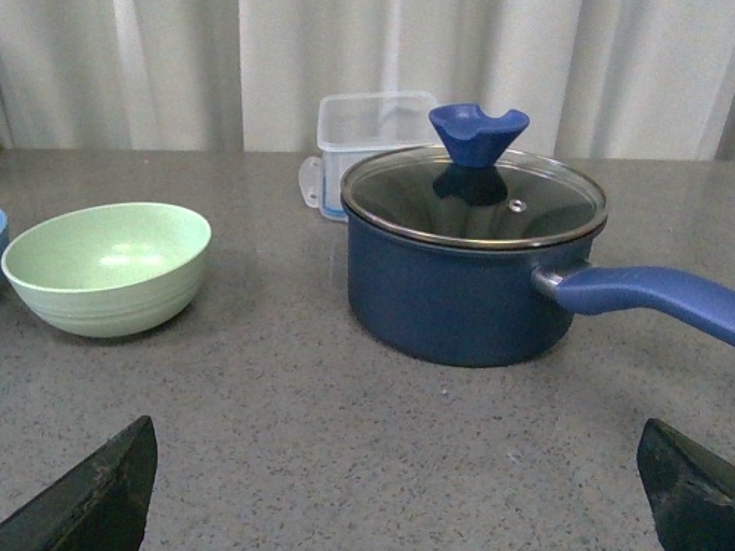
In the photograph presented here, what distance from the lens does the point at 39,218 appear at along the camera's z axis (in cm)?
55.7

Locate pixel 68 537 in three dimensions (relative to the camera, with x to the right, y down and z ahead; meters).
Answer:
(-0.037, 0.032, 0.069)

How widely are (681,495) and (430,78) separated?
0.66 metres

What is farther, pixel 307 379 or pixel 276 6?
pixel 276 6

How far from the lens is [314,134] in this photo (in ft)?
2.44

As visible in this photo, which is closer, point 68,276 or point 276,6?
point 68,276

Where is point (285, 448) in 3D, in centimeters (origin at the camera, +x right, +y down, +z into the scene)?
(-4.2, 8.9, 29.5)

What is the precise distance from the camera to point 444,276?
0.32 meters

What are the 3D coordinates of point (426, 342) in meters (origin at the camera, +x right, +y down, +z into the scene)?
(0.035, 0.041, 0.354)

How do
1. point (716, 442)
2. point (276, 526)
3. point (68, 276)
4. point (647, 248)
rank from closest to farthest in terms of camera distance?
point (276, 526)
point (716, 442)
point (68, 276)
point (647, 248)

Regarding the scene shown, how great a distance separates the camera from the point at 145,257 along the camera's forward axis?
448 millimetres

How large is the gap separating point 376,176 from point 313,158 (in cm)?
31.4

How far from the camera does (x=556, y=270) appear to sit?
316 millimetres

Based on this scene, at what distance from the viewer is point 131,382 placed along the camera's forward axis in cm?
33.9

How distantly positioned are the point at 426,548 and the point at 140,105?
0.66m

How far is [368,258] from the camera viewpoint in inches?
13.81

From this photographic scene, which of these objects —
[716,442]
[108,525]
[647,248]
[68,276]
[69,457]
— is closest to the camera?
[108,525]

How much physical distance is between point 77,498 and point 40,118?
790mm

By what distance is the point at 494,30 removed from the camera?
678mm

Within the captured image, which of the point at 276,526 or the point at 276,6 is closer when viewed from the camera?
the point at 276,526

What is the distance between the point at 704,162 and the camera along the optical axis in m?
0.72

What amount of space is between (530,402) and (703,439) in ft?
0.29

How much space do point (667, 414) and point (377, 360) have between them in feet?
0.55
